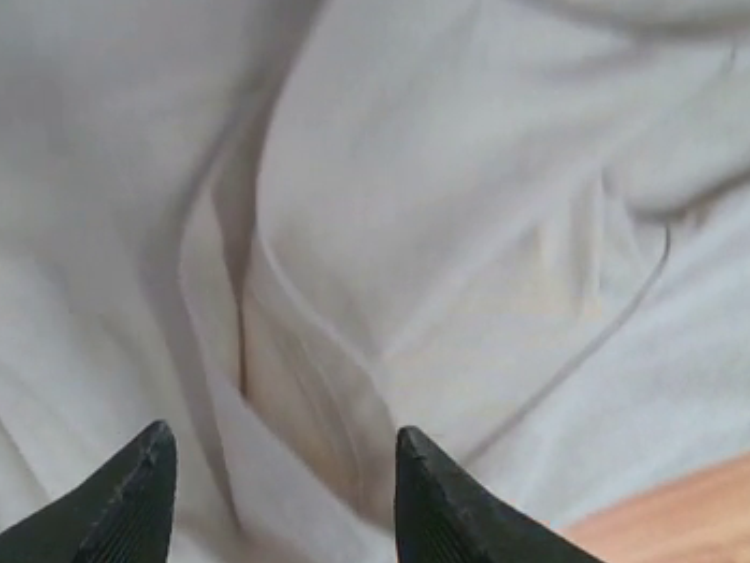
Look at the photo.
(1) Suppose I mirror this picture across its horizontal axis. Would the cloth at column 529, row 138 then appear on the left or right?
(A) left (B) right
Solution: (B) right
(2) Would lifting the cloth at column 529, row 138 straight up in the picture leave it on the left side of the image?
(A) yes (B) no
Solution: (B) no
